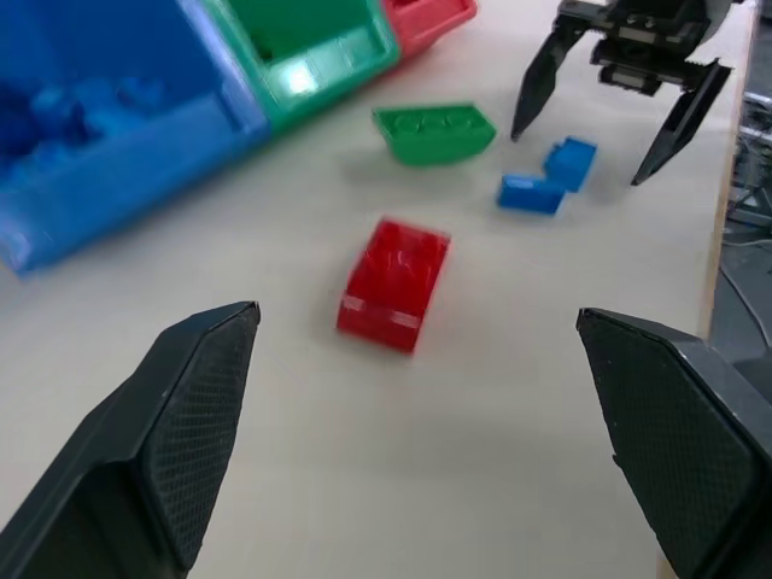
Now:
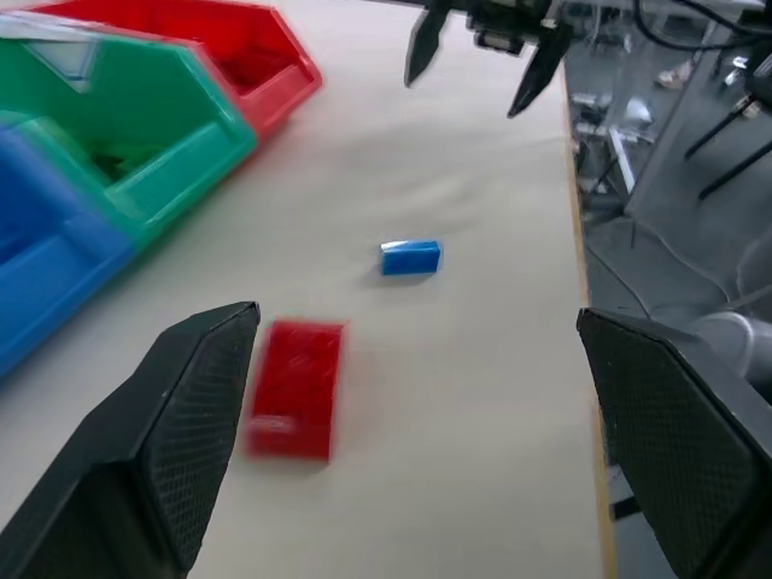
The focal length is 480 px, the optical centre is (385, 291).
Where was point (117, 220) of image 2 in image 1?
[262, 96]
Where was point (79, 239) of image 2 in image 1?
[226, 105]
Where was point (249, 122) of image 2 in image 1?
[396, 34]
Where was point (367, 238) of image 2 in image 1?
[490, 168]
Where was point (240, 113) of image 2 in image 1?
[389, 23]
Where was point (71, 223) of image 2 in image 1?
[226, 88]
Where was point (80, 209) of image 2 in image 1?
[232, 78]
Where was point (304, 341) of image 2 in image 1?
[410, 241]
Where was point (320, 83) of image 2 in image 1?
[473, 13]
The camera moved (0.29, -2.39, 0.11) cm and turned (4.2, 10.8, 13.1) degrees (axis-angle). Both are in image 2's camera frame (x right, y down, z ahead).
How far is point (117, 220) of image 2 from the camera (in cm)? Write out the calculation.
Same point in image 1: (262, 96)
Lens distortion: small
With the camera's turn undone = (262, 96) rotated by (-4.2, -10.8, -13.1) degrees = (124, 167)
Shift in y = 167 - 220 = -53 px
Pixels from centre = 167 - 291 = -124 px
Depth = (focal length × move down - pixels from centre × move ahead) / shift = (480 × (-2.39) - (-124) × 0.11) / (-53) = (-1147.2 - (-13.64)) / (-53) = -1133.56 / (-53) = 21.4 cm
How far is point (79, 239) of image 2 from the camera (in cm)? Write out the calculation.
Same point in image 1: (226, 105)
Lens distortion: small
With the camera's turn undone = (226, 105) rotated by (-4.2, -10.8, -13.1) degrees = (85, 183)
Shift in y = 183 - 239 = -56 px
Pixels from centre = 183 - 291 = -108 px
Depth = (focal length × move down - pixels from centre × move ahead) / shift = (480 × (-2.39) - (-108) × 0.11) / (-56) = (-1147.2 - (-11.88)) / (-56) = -1135.32 / (-56) = 20.3 cm
